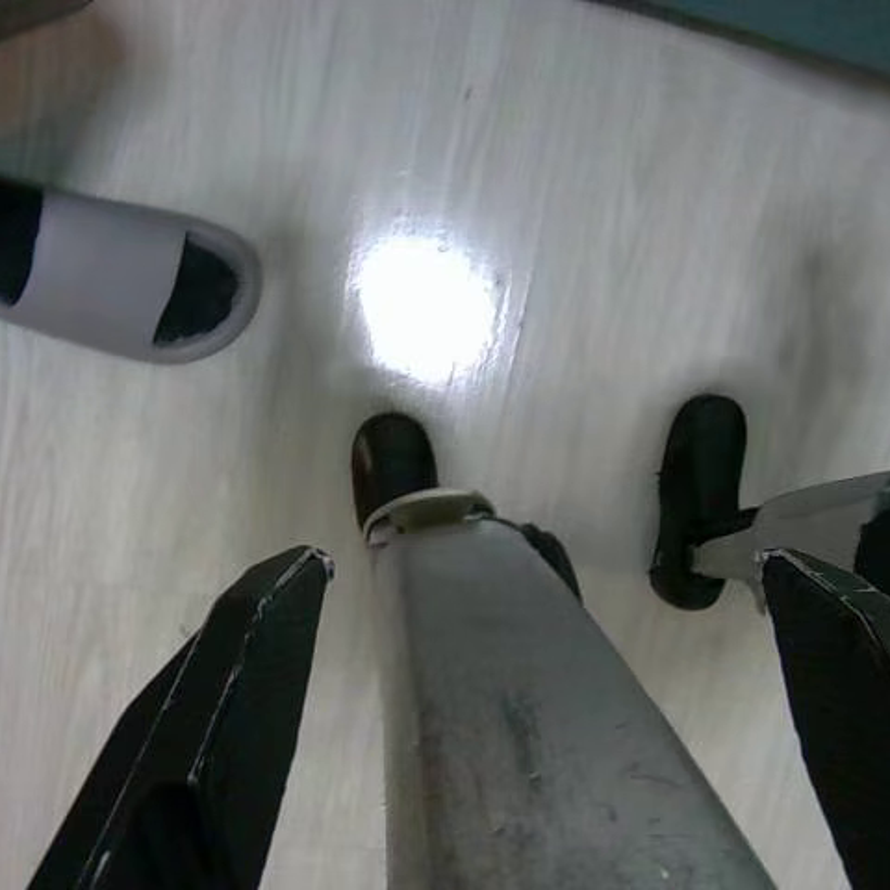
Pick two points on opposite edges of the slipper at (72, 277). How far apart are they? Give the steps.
Real size: about 9.9 cm
Opposite edges: (60, 336), (90, 199)
Size in the image = sqrt((90 - 60)^2 + (336 - 199)^2) = 140 px
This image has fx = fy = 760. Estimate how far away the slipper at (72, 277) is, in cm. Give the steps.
Depth = focal length * real size / size in the image = 760 * 9.9 / 140 = 53.7 cm
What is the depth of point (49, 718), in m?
0.62
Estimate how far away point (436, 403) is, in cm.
61.7
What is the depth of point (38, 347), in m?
0.56
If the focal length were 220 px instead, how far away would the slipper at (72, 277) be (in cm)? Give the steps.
Depth = focal length * real size / size in the image = 220 * 9.9 / 140 = 15.6 cm
